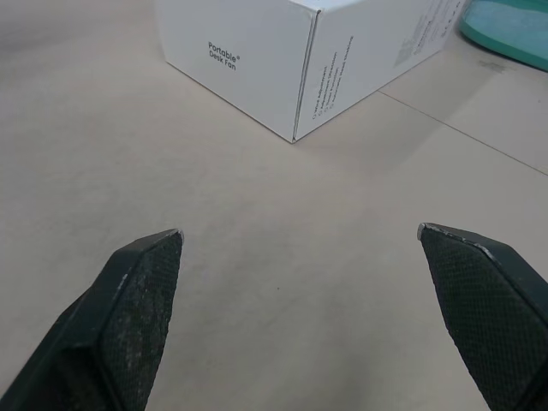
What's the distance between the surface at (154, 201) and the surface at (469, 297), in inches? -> 6.0 inches.
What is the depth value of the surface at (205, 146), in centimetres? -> 21.5 centimetres.
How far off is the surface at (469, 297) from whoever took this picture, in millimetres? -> 75 millimetres.
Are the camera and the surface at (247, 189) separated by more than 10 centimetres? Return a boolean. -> True
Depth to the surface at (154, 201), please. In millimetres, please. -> 181 millimetres.
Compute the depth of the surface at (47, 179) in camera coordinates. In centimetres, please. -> 18.6 centimetres.
